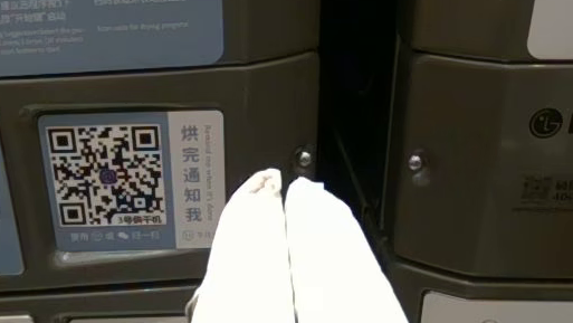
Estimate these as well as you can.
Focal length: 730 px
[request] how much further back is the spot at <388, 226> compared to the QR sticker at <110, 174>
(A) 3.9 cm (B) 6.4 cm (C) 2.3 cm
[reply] (B)
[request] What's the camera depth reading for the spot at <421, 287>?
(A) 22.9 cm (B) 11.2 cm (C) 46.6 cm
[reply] (C)
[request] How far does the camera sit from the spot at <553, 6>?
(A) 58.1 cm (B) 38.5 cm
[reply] (B)
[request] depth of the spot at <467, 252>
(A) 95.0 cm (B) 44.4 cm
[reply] (B)
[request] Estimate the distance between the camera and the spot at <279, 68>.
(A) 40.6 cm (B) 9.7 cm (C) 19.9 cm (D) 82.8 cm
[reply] (A)
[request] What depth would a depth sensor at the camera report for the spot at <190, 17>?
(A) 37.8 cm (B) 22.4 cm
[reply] (A)
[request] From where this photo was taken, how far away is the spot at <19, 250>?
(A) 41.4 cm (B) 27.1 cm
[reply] (A)
